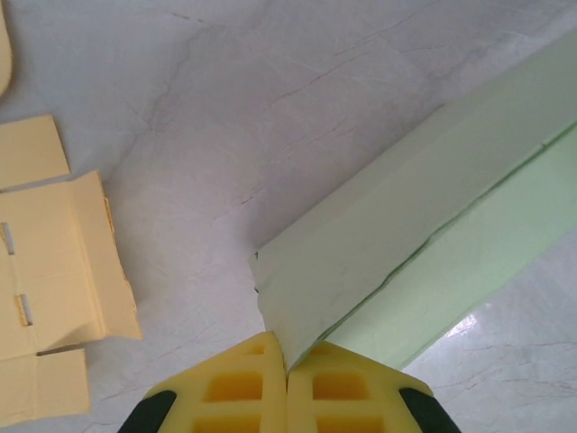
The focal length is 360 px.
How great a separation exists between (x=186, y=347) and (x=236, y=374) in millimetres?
168

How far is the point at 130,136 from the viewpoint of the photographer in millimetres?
212

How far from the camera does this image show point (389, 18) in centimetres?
21.0

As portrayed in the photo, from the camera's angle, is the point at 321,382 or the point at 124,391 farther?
the point at 124,391

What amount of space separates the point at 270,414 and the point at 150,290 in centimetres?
18.2

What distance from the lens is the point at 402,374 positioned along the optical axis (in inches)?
2.65

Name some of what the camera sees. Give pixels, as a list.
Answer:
- green box [396, 235]

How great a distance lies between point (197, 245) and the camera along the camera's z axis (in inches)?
8.57

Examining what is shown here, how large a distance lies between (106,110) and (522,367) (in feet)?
1.01

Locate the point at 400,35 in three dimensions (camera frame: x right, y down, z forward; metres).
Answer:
(0.071, -0.109, 0.211)

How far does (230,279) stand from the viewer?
0.22m

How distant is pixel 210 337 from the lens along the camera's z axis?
222 mm

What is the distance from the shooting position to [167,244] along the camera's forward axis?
217mm

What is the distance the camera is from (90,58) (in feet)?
0.68

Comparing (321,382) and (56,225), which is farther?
(56,225)

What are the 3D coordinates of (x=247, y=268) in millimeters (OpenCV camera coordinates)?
(-22, 31, 219)

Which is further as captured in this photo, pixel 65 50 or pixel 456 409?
pixel 456 409

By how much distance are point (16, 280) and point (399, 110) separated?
25.7cm
